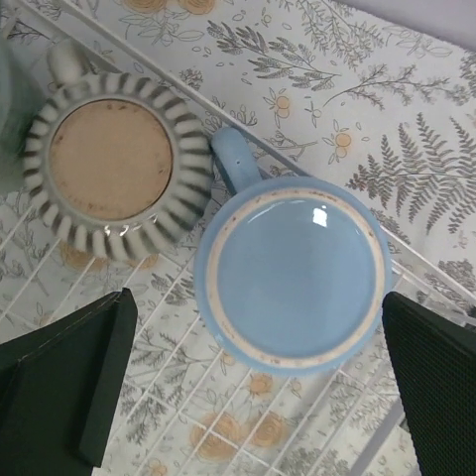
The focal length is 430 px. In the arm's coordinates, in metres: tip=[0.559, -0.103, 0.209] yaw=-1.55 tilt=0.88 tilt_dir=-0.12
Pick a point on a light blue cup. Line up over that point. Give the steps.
Light blue cup: at (291, 265)
Where the gripper would land: (237, 280)
Error right in the image ≈ 0.026 m
Error up in the image ≈ 0.008 m
Image right, in the arm's axes = (cos(yaw), sin(yaw)) = (cos(-1.55), sin(-1.55)) = (0.021, -1.000)
Image up, in the arm's axes = (-sin(yaw), cos(yaw)) = (1.000, 0.021)
Move = error right * image right + error up * image up = 0.026 * (0.021, -1.000) + 0.008 * (1.000, 0.021) = (0.009, -0.026) m
New position = tip + move = (0.559, -0.103) + (0.009, -0.026) = (0.568, -0.129) m
Length of the move = sqrt(0.009^2 + (-0.026)^2) = 0.028 m
Lined up already (within 0.02 m)? 0.028 >= 0.02, so no
